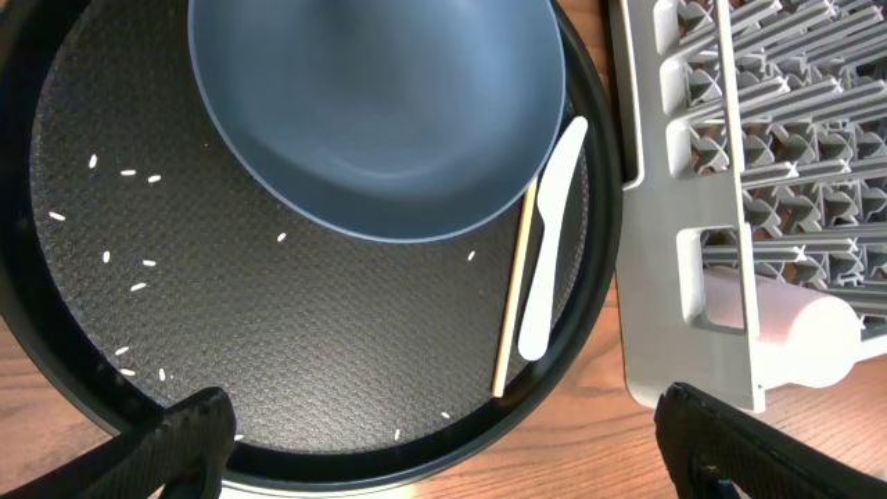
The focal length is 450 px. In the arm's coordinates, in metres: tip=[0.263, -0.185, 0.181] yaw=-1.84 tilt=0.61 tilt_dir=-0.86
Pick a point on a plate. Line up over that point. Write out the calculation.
Plate: at (374, 112)
Where the gripper would land: (332, 316)
Offset right in the image: about 0.024 m
Offset up in the image: about 0.125 m
Image right, in the arm's axes = (cos(yaw), sin(yaw)) = (cos(-1.84), sin(-1.84)) = (-0.266, -0.964)
Image up, in the arm's axes = (-sin(yaw), cos(yaw)) = (0.964, -0.266)
Move = offset right * image right + offset up * image up = 0.024 * (-0.266, -0.964) + 0.125 * (0.964, -0.266) = (0.114, -0.056) m
Target = tip + move = (0.263, -0.185) + (0.114, -0.056) = (0.377, -0.241) m
Length of the move = sqrt(0.114^2 + (-0.056)^2) = 0.127 m
Already lined up (within 0.02 m)? 0.127 >= 0.02, so no
